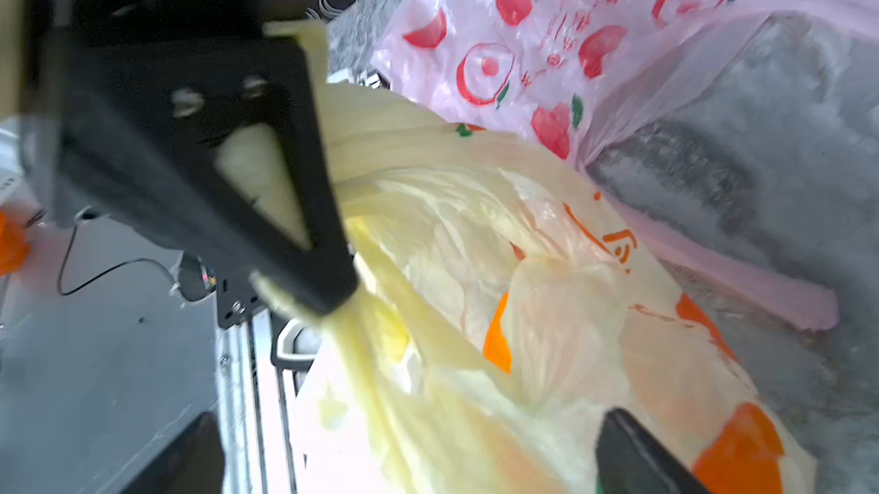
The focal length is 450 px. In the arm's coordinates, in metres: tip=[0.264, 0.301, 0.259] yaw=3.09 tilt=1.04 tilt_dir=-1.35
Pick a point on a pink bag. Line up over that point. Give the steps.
Pink bag: pixel (570, 19)
Going straight down, the gripper lands at: (578, 455)
Gap right in the picture ~ 0.051 m
Gap up in the picture ~ 0.332 m
Picture right, in the arm's axes = (cos(yaw), sin(yaw)) = (cos(3.09), sin(3.09)) = (-0.999, 0.052)
Picture up, in the arm's axes = (-sin(yaw), cos(yaw)) = (-0.052, -0.999)
Move = gap right * picture right + gap up * picture up = 0.051 * (-0.999, 0.052) + 0.332 * (-0.052, -0.999) = (-0.068, -0.329) m
New position = tip + move = (0.264, 0.301) + (-0.068, -0.329) = (0.196, -0.028) m
Length of the move = sqrt((-0.068)**2 + (-0.329)**2) = 0.336 m
Lined up before moving (within 0.02 m)? 0.336 >= 0.02, so no
